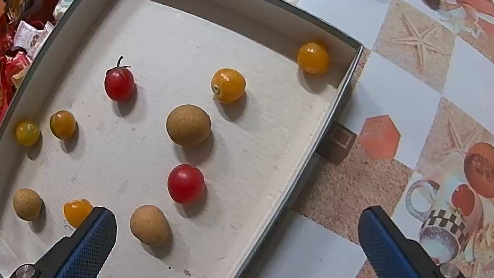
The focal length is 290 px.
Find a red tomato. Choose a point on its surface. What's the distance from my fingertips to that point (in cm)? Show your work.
Where the fingertips would meet: pixel (239, 207), depth ≈ 12.9 cm
Red tomato: pixel (184, 181), depth ≈ 16.8 cm
Ahead = object depth − fingertip depth = 16.8 − 12.9 = 3.9 cm
Right of the fingertips ≈ -3.2 cm
Down from the fingertips ≈ -0.5 cm
Distance = √(ahead² + right² + down²) = √(3.9² + (-3.2)² + (-0.5)²) = 5.1 cm
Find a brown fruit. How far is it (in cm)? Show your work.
Pixel: (189, 125)
Edges: (166, 125), (210, 125)
Span in the image = 210 − 166 = 44 px
Real span ≈ 2.7 cm
Depth = focal length × real span / span in the image = 290 × 2.7 / 44 = 17.8 cm
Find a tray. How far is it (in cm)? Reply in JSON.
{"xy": [179, 23], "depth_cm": 21.2}
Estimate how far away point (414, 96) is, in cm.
18.5
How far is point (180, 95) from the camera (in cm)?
19.9
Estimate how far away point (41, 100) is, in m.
0.21
